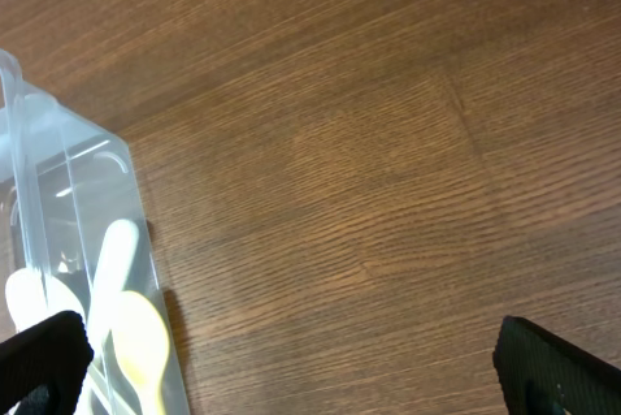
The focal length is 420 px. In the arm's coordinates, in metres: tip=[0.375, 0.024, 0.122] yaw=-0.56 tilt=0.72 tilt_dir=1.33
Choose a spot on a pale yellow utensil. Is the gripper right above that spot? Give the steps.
Pale yellow utensil: pixel (137, 324)
Going straight down, the gripper lands at: (359, 306)
Offset right in the image ~ -0.124 m
Offset up in the image ~ -0.012 m
Image right, in the arm's axes = (cos(yaw), sin(yaw)) = (cos(-0.56), sin(-0.56)) = (0.847, -0.531)
Image up, in the arm's axes = (-sin(yaw), cos(yaw)) = (0.531, 0.847)
Move = offset right * image right + offset up * image up = -0.124 * (0.847, -0.531) + (-0.012) * (0.531, 0.847) = (-0.111, 0.056) m
Goal = tip + move = (0.375, 0.024) + (-0.111, 0.056) = (0.264, 0.080) m
Distance to move = sqrt((-0.111)**2 + 0.056**2) = 0.124 m
Lined up (within 0.02 m)? 0.124 >= 0.02, so no
